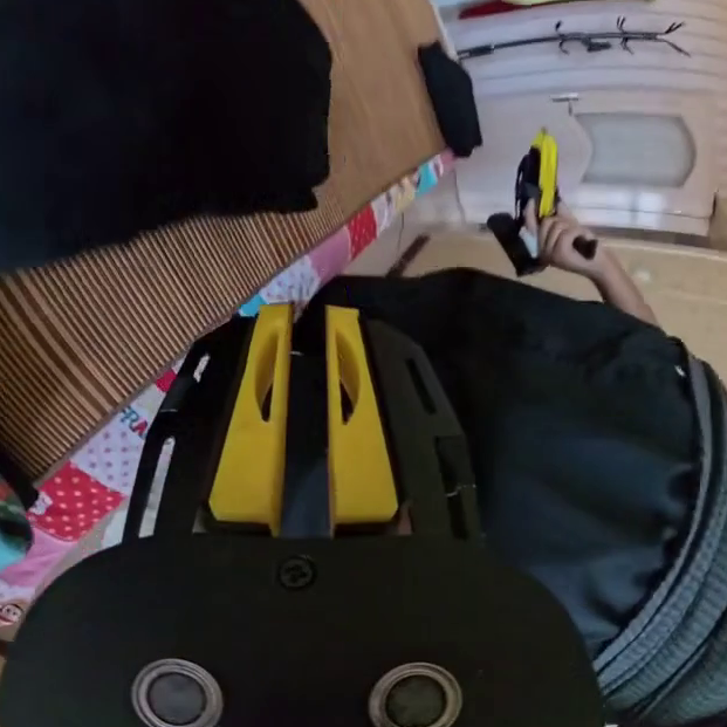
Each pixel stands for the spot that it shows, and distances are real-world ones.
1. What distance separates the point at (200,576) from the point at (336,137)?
58.0cm
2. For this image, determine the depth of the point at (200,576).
4.7cm
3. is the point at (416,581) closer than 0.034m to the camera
no
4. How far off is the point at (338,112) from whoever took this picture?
45.1cm
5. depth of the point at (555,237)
37.7cm
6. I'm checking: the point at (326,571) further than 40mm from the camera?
yes
